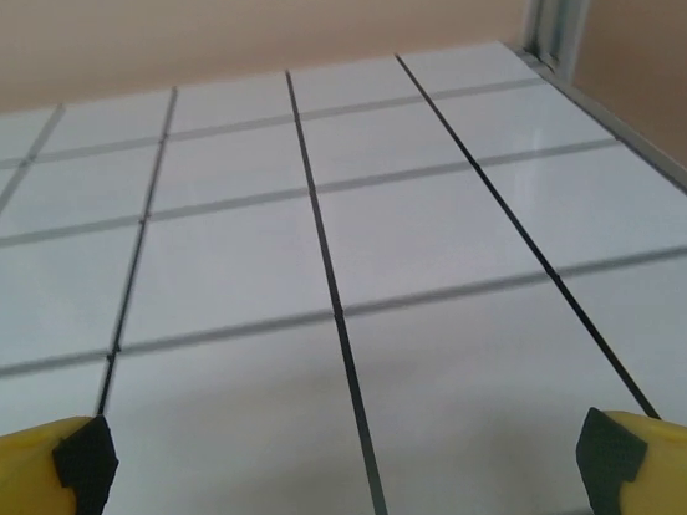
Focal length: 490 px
Operator: Which is farther from the spot the photo was taken from, point (237, 227) or point (599, 375)? Tell me briefly.
Robot: Point (237, 227) is deeper.
Operator: What is the distance between point (599, 375) and point (157, 491), measured point to point? Tell me briefly.
Robot: Estimated: 165 millimetres.
Operator: What's the difference between how far point (249, 46) is and how far point (75, 368) is from the camera? Tell me briefly.
Robot: My estimate is 242 millimetres.
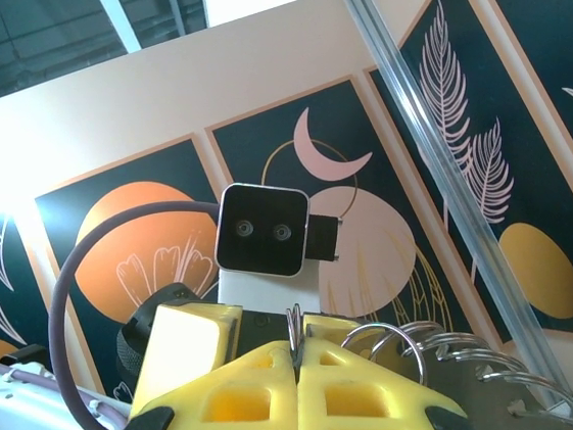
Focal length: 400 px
Operator: Which is farther from the spot the photo was taken from, point (236, 241) or point (384, 1)? Tell me briefly.
Robot: Point (384, 1) is deeper.
Operator: What is the distance between point (330, 220) and point (495, 7), measured point to point? Tell me briefly.
Robot: Estimated: 545 millimetres.
Operator: What's the difference between how far point (495, 7) is and how far point (330, 220) is from the camera? Tell me briefly.
Robot: My estimate is 366 millimetres.
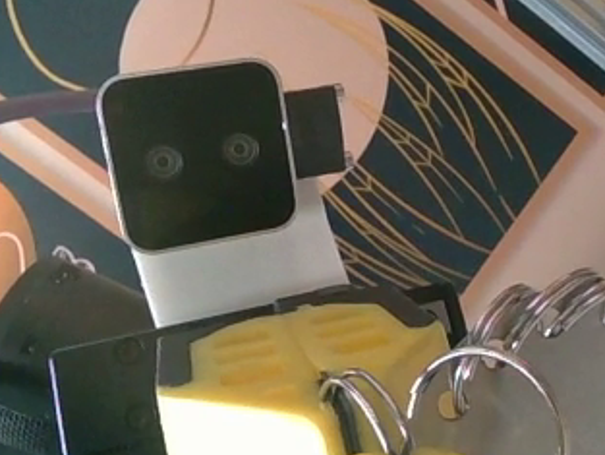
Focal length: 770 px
Operator: Which is farther from the spot the photo was taken from, point (26, 339) or point (310, 173)? Tell me briefly.
Robot: Point (26, 339) is deeper.
Operator: What is the distance between point (26, 339) and point (227, 345), measured point to point? Tell me briefly.
Robot: Estimated: 121 millimetres.
Operator: What's the difference between how far point (379, 70) is and how far point (227, 345) is from the camera? Tell me briefly.
Robot: My estimate is 583 millimetres.
